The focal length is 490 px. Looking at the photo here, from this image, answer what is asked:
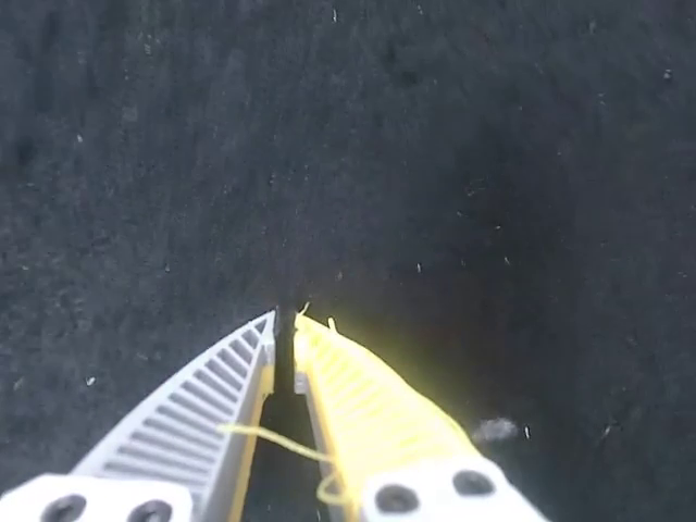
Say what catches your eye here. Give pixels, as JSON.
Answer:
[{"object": "loose yellow thread", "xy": [272, 437]}]

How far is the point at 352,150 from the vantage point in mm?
144

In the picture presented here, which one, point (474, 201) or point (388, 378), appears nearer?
point (388, 378)

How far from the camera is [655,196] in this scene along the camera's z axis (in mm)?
162

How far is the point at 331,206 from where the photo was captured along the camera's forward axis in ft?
0.462

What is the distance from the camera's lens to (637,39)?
6.57 inches

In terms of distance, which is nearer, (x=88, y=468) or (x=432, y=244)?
(x=88, y=468)

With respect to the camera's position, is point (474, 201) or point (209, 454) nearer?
point (209, 454)

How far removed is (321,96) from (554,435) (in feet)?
0.398

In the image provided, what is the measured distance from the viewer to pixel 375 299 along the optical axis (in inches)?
5.55

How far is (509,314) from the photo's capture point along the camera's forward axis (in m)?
0.149

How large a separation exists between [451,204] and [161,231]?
83 mm

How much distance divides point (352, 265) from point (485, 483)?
7.4 centimetres

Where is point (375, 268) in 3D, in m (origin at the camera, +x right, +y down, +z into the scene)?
(0.012, 0.004, 0.142)

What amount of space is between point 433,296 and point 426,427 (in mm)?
60

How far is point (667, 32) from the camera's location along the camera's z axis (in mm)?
170

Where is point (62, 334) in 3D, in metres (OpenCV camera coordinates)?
(-0.069, 0.020, 0.125)

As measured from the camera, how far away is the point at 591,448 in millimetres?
149
